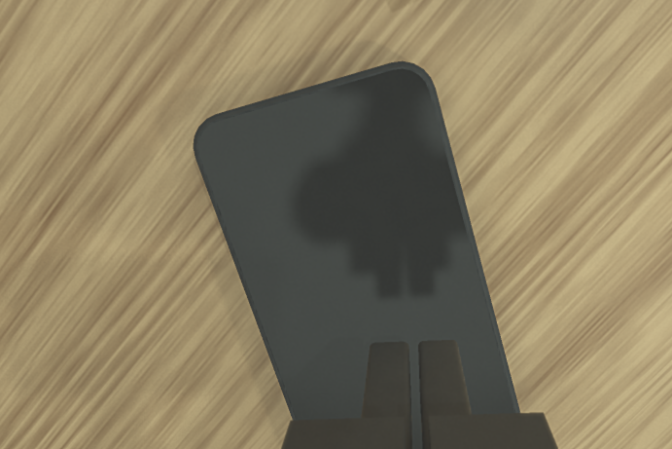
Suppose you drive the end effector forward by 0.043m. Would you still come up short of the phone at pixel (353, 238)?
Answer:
no
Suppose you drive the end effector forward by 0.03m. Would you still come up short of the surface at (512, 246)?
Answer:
yes
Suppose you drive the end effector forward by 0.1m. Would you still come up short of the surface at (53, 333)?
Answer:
no
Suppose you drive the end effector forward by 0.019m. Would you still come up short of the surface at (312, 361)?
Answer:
yes
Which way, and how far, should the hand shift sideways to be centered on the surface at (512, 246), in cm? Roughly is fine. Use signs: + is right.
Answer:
+3
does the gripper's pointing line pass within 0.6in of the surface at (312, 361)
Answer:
no
